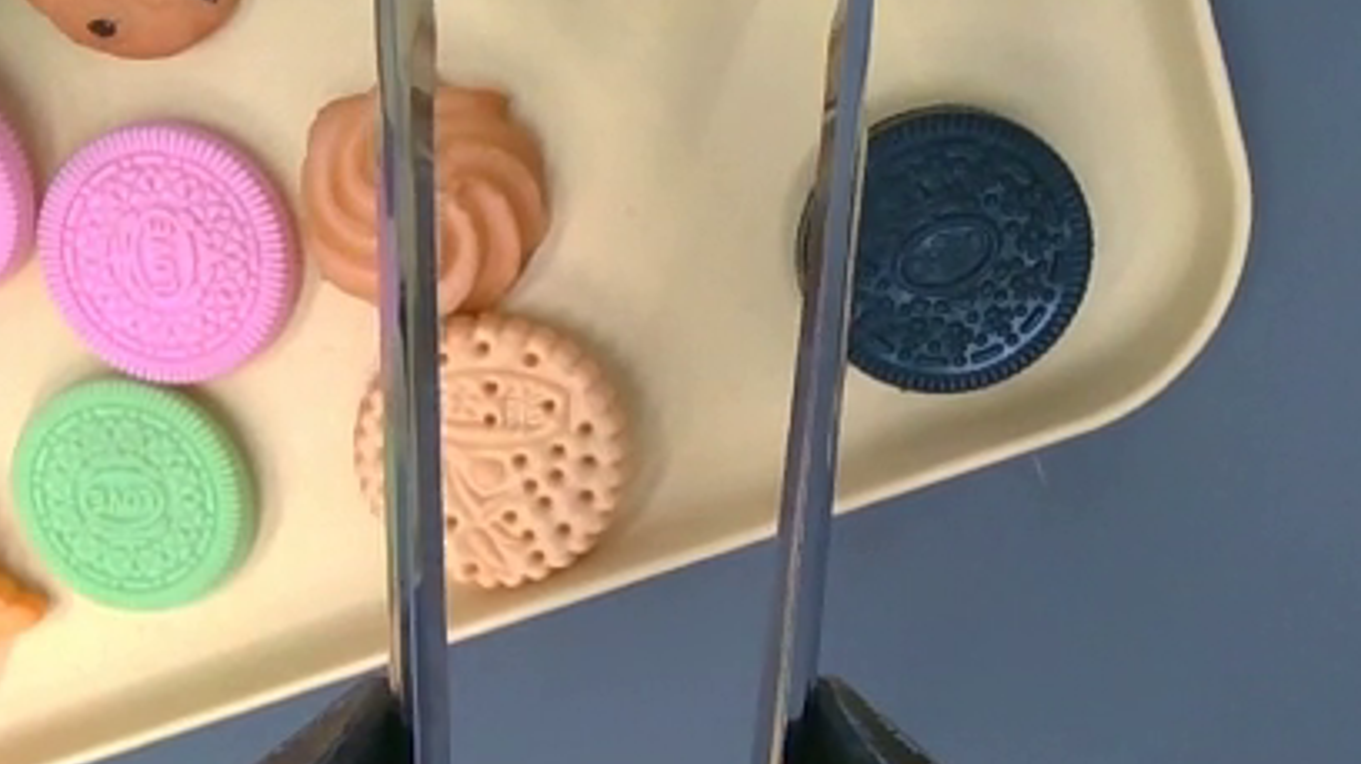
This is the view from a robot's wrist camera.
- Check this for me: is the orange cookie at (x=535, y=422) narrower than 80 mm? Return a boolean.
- True
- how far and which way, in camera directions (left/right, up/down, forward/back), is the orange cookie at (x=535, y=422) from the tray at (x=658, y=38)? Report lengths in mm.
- Left 21 mm / down 63 mm / forward 10 mm.
